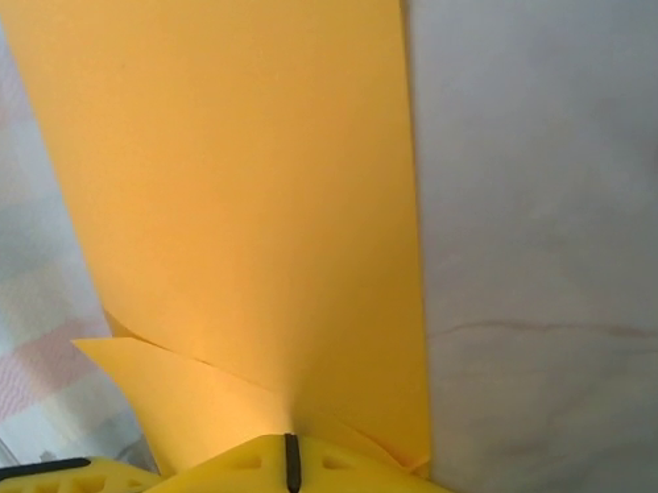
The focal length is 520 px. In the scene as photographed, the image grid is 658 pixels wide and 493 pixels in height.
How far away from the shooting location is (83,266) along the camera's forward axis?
0.14 metres

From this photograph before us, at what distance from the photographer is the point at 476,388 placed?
0.203ft

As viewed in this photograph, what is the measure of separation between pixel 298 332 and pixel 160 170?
37 mm

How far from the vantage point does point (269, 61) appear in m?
0.06

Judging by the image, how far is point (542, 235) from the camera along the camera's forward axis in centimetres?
5.0

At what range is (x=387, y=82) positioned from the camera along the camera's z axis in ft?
0.18

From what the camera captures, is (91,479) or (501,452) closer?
(501,452)

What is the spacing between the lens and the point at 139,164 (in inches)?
3.66

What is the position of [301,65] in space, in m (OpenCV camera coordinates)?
(-0.003, -0.021, 0.060)

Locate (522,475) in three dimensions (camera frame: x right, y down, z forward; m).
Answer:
(0.023, 0.027, 0.062)

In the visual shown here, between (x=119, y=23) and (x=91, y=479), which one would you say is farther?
(x=91, y=479)

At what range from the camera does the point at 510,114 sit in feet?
0.16

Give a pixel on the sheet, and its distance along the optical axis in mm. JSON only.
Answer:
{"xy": [228, 173], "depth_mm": 76}

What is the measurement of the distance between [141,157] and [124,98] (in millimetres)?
10

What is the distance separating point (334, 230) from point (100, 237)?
75 millimetres

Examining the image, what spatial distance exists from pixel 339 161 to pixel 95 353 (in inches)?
5.09

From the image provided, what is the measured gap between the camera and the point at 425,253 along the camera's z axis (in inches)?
2.34

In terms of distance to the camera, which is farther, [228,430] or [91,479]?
[91,479]
